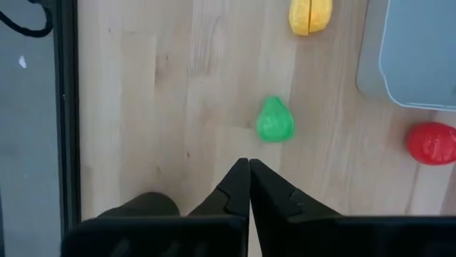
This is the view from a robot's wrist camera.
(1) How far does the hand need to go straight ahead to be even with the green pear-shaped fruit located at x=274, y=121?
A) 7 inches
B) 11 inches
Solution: A
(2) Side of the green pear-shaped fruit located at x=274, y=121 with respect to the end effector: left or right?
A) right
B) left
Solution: A
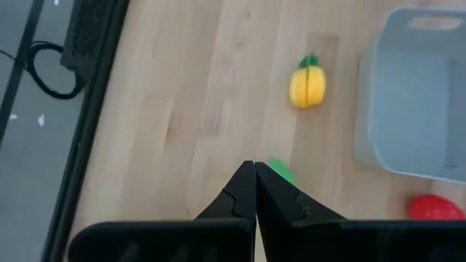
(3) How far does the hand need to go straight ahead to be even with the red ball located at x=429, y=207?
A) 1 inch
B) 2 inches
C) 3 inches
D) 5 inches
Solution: D
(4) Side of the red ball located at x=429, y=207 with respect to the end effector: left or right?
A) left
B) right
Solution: B
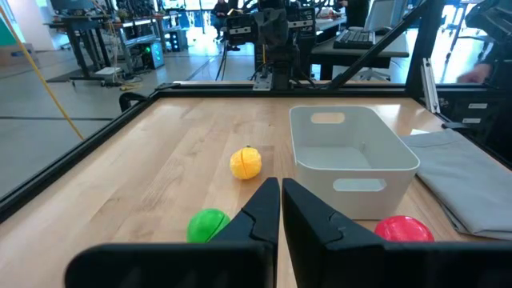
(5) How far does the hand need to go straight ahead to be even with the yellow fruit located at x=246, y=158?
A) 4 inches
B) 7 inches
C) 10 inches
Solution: C
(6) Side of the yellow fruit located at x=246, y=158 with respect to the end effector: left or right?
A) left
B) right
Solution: A
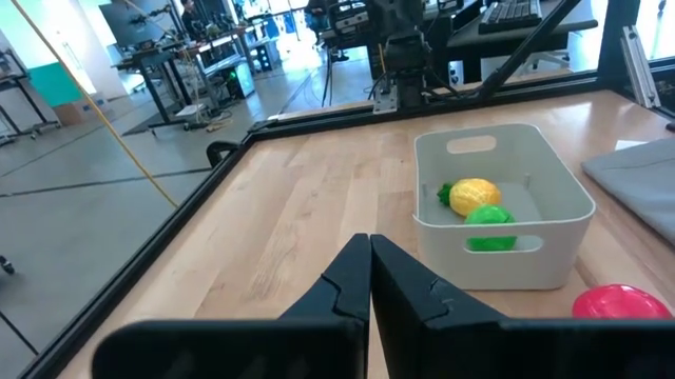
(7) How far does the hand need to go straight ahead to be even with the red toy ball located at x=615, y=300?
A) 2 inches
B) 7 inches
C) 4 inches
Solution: C
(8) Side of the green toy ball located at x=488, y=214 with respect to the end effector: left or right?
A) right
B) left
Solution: A
